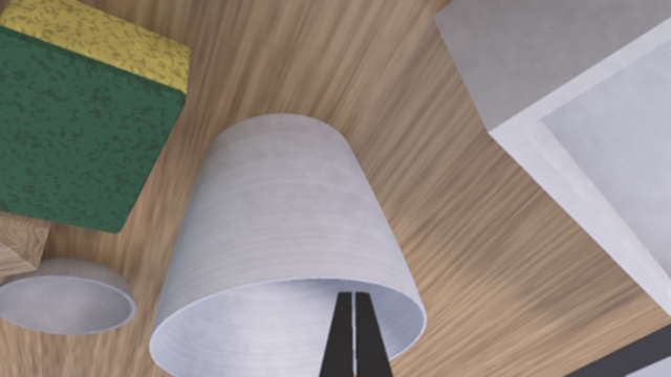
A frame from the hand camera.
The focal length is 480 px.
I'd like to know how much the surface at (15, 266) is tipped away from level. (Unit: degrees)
0
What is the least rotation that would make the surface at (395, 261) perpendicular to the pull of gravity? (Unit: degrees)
82
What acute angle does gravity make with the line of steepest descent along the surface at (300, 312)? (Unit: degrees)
9
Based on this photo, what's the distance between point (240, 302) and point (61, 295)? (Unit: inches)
6
